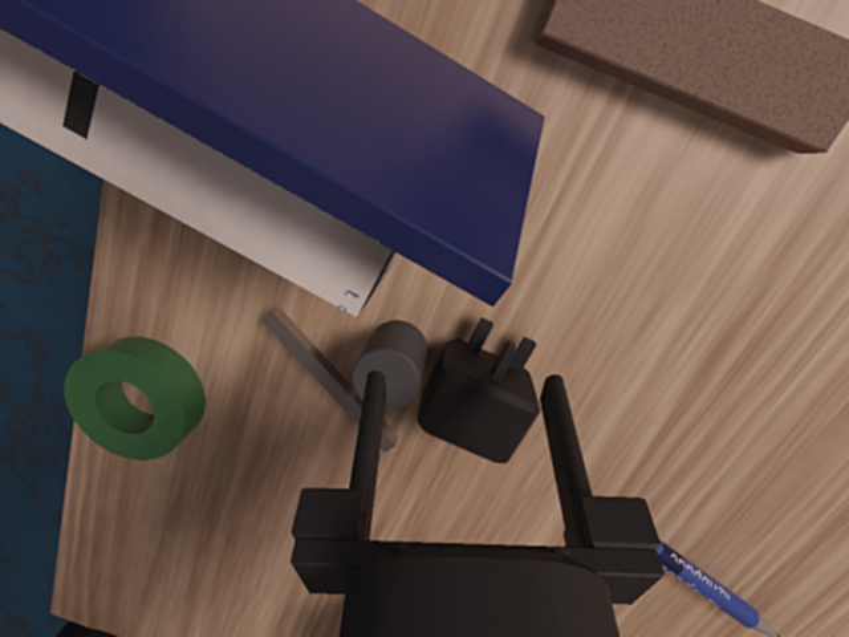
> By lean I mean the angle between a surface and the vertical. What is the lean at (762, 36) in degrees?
around 90°
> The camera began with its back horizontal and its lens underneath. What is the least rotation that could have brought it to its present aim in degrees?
around 21°
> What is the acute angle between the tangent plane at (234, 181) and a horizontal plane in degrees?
around 0°
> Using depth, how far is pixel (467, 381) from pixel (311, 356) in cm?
around 8.4 centimeters
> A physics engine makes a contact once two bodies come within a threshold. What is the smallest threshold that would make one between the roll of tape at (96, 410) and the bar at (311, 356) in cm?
around 5.6 centimeters
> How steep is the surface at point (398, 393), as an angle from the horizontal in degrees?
around 0°
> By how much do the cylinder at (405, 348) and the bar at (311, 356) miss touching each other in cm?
around 2.0 centimeters
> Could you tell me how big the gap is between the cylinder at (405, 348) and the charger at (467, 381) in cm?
around 0.5 centimeters
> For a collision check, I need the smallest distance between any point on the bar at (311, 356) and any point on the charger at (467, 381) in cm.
around 3.1 centimeters
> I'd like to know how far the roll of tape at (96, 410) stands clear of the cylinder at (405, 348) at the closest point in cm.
around 9.8 centimeters
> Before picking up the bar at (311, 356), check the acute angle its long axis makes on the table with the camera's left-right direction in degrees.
around 51°
